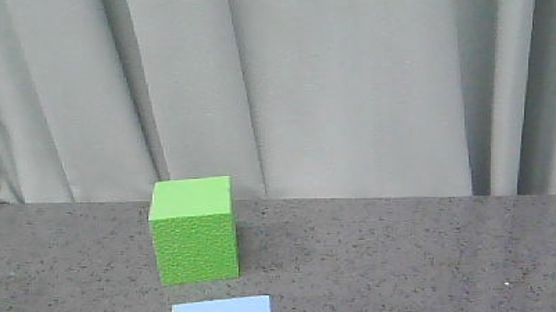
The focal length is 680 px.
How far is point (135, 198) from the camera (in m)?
0.654
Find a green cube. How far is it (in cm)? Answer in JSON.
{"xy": [192, 210], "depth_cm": 51.3}
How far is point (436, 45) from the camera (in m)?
0.569
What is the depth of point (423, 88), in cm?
59.1
